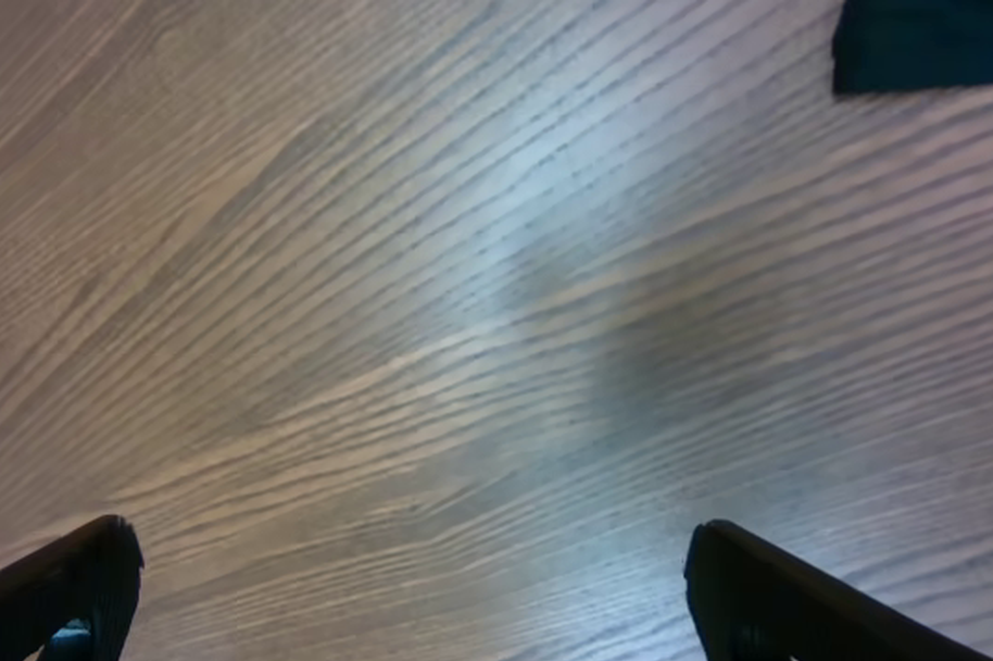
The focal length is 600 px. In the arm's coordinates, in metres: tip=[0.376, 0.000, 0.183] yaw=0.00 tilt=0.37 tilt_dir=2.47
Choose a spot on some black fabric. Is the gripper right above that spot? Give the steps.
Black fabric: at (912, 45)
Where the gripper would land: (535, 327)
Offset right in the picture ≈ 0.127 m
Offset up in the picture ≈ 0.112 m
Picture right, in the arm's axes = (cos(yaw), sin(yaw)) = (cos(0.00), sin(0.00)) = (1.000, 0.000)
Picture up, in the arm's axes = (-sin(yaw), cos(yaw)) = (0.000, 1.000)
Move = offset right × picture right + offset up × picture up = 0.127 × (1.000, 0.000) + 0.112 × (0.000, 1.000) = (0.127, 0.112) m
New position = tip + move = (0.376, 0.000) + (0.127, 0.112) = (0.503, 0.112) m
Distance to move = √(0.127² + 0.112²) = 0.169 m
Lined up (within 0.02 m)? 0.169 ≥ 0.02, so no
